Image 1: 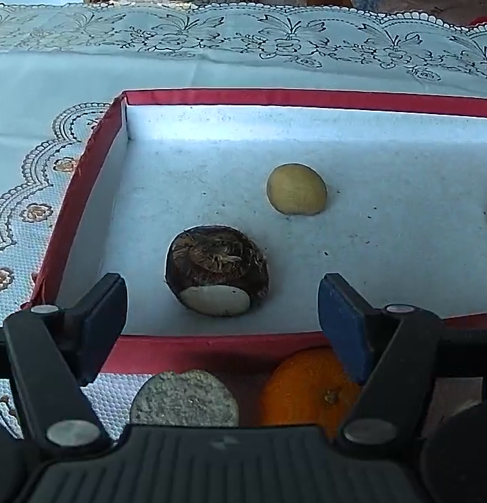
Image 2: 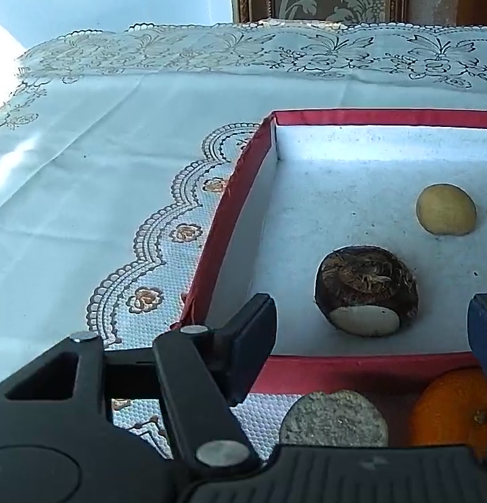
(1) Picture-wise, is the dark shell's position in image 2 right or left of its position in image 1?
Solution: right
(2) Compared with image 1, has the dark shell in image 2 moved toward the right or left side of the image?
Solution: right
